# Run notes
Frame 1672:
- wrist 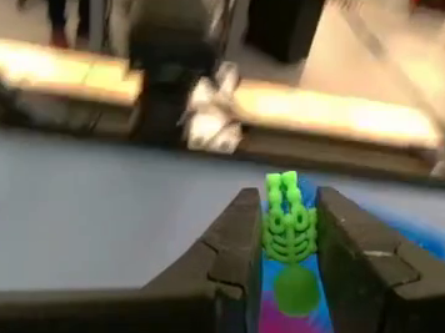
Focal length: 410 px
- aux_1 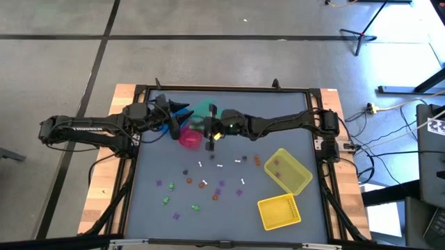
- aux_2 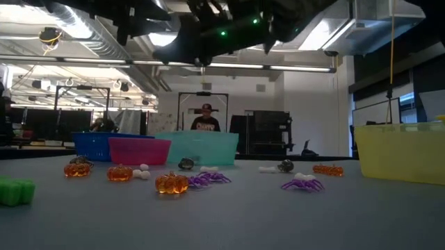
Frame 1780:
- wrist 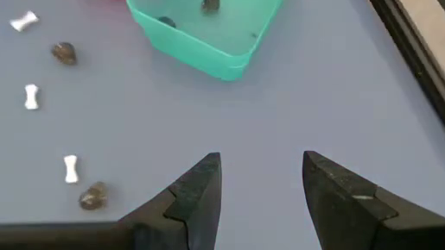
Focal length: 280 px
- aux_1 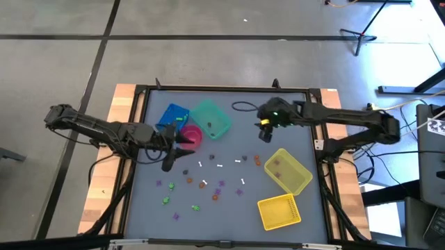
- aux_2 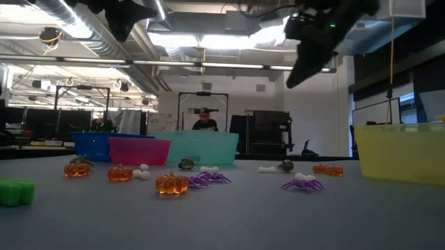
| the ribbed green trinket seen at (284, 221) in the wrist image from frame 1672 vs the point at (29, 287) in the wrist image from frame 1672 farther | The point at (29, 287) in the wrist image from frame 1672 |
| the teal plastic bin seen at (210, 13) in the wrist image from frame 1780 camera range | 32.6 cm |
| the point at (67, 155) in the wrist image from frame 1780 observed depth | 26.8 cm |
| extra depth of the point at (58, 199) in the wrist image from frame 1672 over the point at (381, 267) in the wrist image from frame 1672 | 30.5 cm |
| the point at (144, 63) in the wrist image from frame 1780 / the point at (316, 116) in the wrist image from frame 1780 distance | 19.3 cm |
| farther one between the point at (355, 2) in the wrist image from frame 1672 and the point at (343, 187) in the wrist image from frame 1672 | The point at (355, 2) in the wrist image from frame 1672 |
